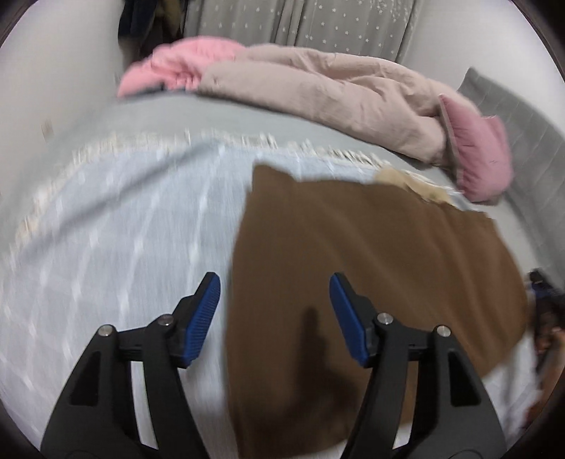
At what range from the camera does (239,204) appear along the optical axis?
1.000 feet

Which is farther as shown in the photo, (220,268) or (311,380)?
(220,268)

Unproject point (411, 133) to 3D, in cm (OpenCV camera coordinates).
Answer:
(42.4, -28.6, 53.4)

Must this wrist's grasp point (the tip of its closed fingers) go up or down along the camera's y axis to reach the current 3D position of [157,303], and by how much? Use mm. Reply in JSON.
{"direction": "down", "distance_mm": 48}

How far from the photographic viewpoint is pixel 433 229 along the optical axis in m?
0.246

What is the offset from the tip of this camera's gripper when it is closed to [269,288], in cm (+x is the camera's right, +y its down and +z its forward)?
(-0.4, 1.6, 4.1)

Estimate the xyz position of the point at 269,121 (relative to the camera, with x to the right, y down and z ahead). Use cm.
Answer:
(-1.4, -27.0, 51.7)

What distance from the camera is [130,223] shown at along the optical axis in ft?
0.824

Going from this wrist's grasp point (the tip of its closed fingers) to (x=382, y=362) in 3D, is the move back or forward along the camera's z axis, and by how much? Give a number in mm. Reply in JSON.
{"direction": "back", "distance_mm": 76}

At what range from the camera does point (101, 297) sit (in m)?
0.183

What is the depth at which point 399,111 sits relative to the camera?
0.520m

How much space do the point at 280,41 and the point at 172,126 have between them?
70.37 inches

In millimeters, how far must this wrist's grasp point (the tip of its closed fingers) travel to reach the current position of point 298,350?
58

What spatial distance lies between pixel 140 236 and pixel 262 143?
12.17 inches

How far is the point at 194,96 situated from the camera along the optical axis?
22.35 inches

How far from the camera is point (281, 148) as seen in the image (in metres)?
0.438

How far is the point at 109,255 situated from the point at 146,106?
1.672ft

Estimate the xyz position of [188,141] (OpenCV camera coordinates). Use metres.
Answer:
(-0.176, -0.172, 0.391)

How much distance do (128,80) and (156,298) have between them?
81.8 cm

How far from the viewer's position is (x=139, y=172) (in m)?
0.310

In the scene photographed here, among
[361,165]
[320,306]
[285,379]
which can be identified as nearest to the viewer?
[285,379]

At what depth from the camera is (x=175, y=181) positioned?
1.022ft

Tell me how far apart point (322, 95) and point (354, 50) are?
67.89 inches

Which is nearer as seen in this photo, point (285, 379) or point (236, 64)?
point (285, 379)

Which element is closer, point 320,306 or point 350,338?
point 350,338

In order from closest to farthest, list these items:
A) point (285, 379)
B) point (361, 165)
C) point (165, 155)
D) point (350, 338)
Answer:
point (350, 338) < point (285, 379) < point (165, 155) < point (361, 165)

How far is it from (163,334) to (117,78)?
5.389 ft
